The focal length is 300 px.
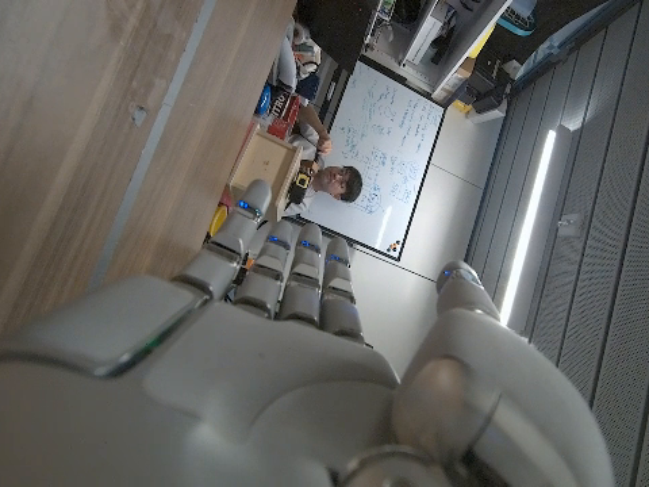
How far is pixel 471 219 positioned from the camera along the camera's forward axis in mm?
2398

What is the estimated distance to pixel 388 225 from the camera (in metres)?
2.11

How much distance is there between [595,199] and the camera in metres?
1.42

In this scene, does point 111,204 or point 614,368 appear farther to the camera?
point 614,368

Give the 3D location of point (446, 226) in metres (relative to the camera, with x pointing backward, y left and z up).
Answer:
(-2.366, -1.020, 0.128)

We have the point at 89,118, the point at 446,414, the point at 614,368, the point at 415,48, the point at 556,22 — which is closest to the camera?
the point at 446,414

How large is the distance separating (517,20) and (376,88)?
0.92 metres

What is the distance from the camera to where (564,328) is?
1.38m

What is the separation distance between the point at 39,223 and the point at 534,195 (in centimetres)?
211.4

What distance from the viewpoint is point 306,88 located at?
3.560 feet

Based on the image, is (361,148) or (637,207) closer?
(637,207)

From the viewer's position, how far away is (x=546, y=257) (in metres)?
1.62

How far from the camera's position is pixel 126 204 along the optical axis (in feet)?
0.98

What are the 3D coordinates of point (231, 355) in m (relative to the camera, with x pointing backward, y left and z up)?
(-0.064, 0.018, -0.021)

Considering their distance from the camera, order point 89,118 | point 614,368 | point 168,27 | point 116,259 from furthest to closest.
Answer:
point 614,368 → point 116,259 → point 168,27 → point 89,118

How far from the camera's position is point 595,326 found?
1.23 m

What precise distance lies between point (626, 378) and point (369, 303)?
1.50 m

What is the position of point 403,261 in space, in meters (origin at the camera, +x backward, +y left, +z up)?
(-2.312, -0.640, -0.136)

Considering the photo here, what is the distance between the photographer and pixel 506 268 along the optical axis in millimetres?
1912

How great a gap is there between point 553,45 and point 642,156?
1262 mm

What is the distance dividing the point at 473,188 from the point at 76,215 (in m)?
2.64

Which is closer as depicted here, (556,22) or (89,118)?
(89,118)

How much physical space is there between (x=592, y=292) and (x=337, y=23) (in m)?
1.54
